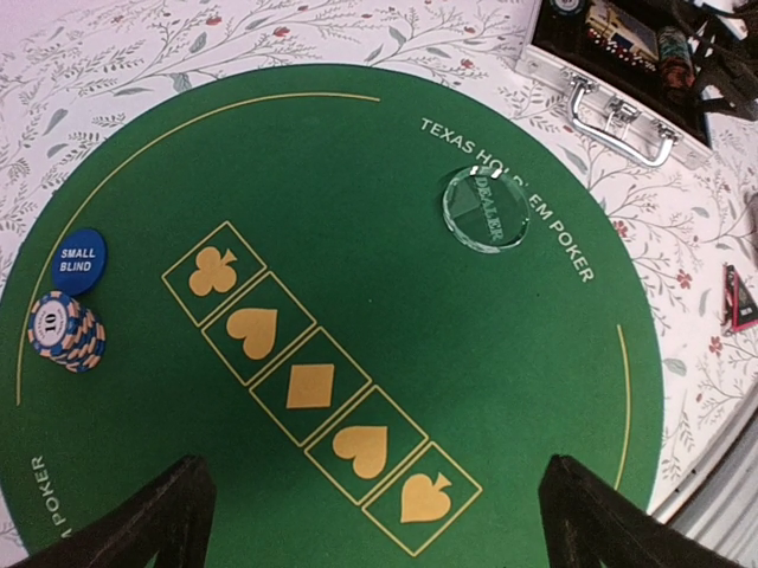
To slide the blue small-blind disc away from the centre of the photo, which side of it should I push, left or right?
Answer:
Right
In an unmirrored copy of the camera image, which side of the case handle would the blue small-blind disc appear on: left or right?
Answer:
Left
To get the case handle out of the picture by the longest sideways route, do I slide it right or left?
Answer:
Left
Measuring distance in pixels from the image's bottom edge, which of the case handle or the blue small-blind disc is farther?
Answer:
The case handle
